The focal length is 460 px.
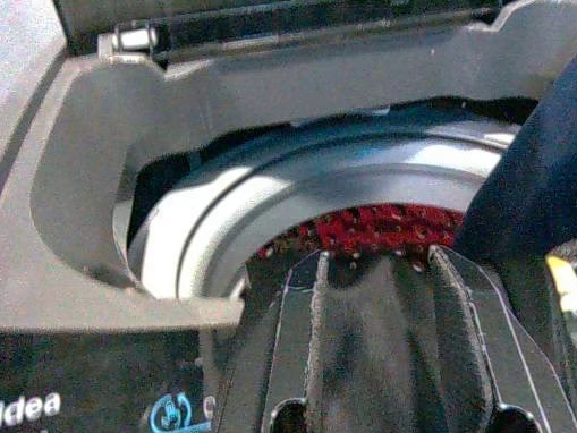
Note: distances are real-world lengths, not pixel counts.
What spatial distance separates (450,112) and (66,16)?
33.8 centimetres

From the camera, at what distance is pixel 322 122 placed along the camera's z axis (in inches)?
16.67

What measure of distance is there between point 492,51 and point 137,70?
286 mm

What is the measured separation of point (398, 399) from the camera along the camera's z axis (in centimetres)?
11.7

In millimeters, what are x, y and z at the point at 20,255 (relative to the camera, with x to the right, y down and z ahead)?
(-105, 15, 185)

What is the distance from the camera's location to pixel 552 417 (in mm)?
62

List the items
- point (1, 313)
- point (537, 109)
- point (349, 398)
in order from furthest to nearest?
point (537, 109), point (1, 313), point (349, 398)

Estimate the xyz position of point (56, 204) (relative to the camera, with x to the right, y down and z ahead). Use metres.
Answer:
(-0.112, -0.006, 0.226)

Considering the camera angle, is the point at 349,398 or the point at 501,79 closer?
the point at 349,398

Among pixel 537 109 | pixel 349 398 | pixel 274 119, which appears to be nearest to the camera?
pixel 349 398

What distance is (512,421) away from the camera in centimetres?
6.4

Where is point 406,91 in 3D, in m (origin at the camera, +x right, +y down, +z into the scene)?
(0.104, -0.112, 0.395)

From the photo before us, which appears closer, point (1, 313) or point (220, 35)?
point (1, 313)

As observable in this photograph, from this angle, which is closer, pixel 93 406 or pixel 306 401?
pixel 306 401

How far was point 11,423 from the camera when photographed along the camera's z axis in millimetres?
135

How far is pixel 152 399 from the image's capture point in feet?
0.449

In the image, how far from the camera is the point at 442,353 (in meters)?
0.087

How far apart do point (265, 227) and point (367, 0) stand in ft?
0.765

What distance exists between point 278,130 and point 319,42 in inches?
3.96

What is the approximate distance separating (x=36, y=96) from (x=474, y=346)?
289 mm

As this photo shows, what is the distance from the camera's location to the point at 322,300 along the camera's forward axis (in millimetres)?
86

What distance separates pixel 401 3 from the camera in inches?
14.24

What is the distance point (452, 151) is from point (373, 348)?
0.367 meters
